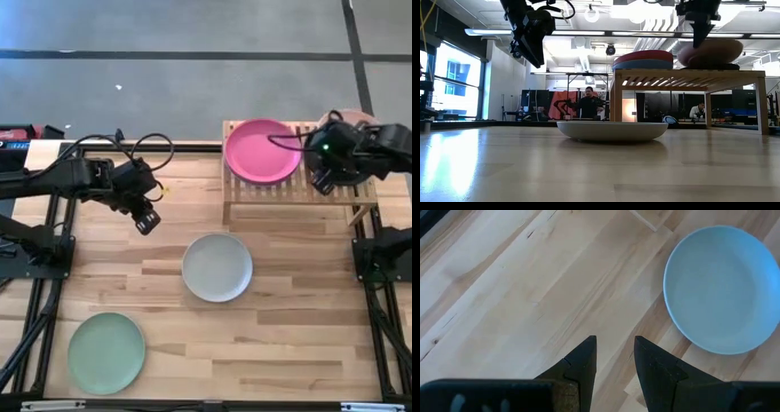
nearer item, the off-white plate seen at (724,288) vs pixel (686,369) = pixel (686,369)
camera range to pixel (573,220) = 0.283m
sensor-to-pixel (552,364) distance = 0.261m
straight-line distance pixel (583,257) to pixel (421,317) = 0.239m
